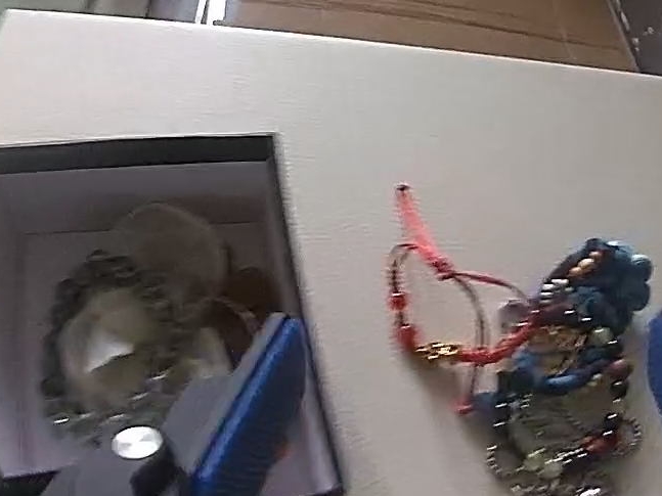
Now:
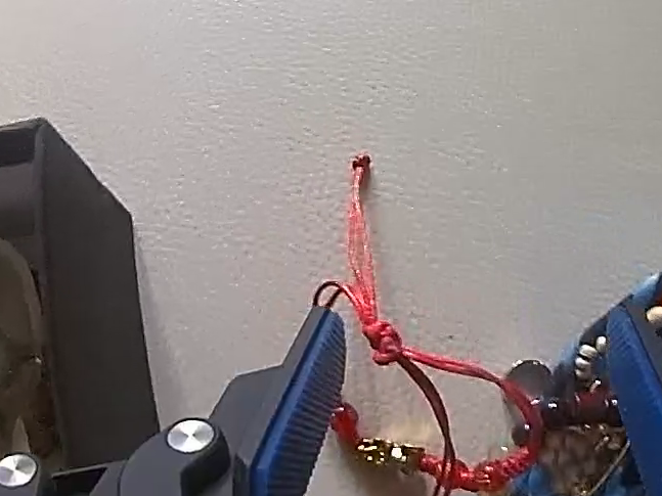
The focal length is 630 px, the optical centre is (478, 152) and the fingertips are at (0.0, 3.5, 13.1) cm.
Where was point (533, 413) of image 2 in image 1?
[524, 316]
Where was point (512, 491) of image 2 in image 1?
[516, 364]
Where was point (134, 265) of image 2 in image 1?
[290, 240]
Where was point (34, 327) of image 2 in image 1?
[218, 272]
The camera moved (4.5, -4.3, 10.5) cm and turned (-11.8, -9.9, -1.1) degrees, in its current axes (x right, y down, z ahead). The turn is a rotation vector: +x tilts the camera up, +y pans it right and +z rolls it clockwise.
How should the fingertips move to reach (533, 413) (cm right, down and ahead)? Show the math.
In image 1: (524, 316)
Lens distortion: large, but it mostly cancels out here
Without the rotation = (524, 316) rotated by (11.8, 9.9, 1.1) degrees = (631, 187)
Disparity in y = 187 - 413 = -226 px
Pixels from centre = 187 - 152 = 35 px
Depth = (focal length × move down - pixels from centre × move ahead) / disparity = (630 × (-4.3) - 35 × 10.5) / (-226) = (-2709 - 367.5) / (-226) = -3076.5 / (-226) = 13.6 cm
Right of the camera ≈ 1.3 cm
Down from the camera ≈ 6.0 cm
From the fingertips = (right, down, depth) - fingertips = (1.3, 6.0, 13.6) - (0.0, 3.5, 13.1) = (1.3, 2.5, 0.5) cm
Between the fingers? no
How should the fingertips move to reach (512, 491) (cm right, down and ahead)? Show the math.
In image 1: (516, 364)
Lens distortion: too large to triangulate
Depth by eye ≈ 12.6 cm
Right of the camera ≈ 0.7 cm
Down from the camera ≈ 7.6 cm
From the fingertips = (right, down, depth) - fingertips = (0.7, 7.6, 12.6) - (0.0, 3.5, 13.1) = (0.7, 4.1, -0.5) cm
Between the fingers? no
